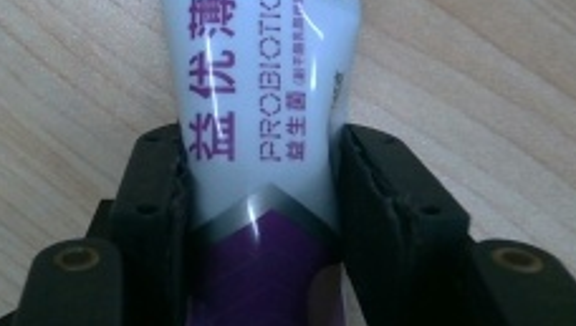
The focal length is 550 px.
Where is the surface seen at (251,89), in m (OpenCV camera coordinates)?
(-0.006, -0.011, 0.081)

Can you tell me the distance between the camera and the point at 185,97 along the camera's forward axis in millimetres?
82

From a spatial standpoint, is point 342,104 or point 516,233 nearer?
point 342,104

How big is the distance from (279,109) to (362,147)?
1.5 centimetres

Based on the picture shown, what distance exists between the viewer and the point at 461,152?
4.71 inches

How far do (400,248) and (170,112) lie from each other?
0.193ft

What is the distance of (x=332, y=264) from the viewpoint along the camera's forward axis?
8.6 centimetres

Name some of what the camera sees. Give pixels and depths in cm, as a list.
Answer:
- tube (258, 84): 8.1 cm

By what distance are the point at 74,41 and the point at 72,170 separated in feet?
0.088

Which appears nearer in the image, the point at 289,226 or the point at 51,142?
the point at 289,226

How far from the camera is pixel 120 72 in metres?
0.109

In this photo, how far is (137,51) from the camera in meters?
0.110

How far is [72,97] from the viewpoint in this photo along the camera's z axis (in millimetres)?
108

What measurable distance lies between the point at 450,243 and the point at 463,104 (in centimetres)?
5.5

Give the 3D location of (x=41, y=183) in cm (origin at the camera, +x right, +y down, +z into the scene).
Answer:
(-5.0, 0.4, 10.8)

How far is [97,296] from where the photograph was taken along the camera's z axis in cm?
5.9

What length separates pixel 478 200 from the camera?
120mm
